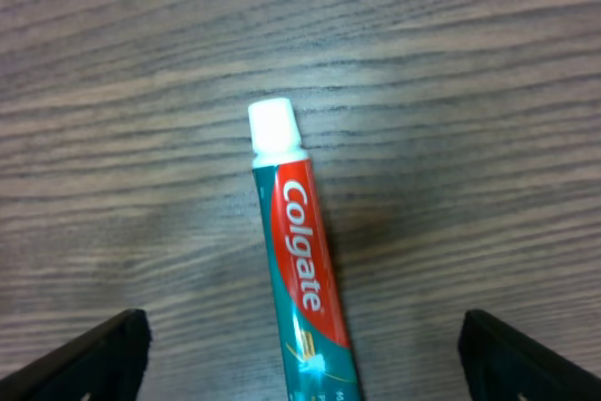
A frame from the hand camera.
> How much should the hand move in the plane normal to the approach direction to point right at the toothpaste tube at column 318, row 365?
7 millimetres right / 35 millimetres down
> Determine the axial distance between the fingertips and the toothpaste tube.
approximately 20 millimetres
